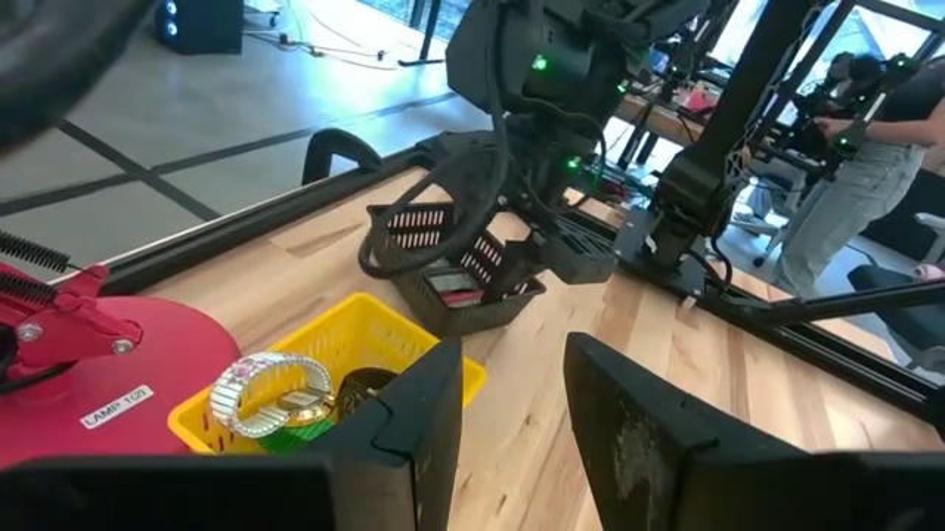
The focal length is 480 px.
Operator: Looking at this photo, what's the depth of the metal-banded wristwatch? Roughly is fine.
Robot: 11 inches
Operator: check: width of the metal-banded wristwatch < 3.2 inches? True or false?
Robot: true
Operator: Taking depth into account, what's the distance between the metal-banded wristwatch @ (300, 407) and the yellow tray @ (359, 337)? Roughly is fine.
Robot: 3 inches
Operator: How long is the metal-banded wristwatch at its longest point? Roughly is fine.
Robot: 3 inches
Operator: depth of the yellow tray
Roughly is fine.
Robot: 14 inches
